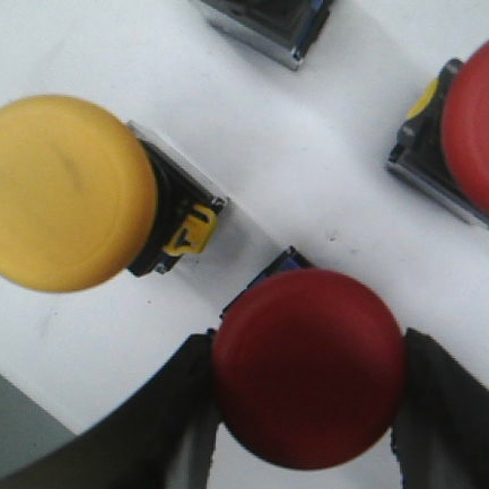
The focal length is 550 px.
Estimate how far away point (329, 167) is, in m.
0.176
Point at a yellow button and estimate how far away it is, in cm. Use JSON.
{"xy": [54, 192], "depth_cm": 10.6}
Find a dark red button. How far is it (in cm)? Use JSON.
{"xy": [308, 367], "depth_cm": 10.7}
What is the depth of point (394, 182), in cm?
17.6
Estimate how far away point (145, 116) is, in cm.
17.6
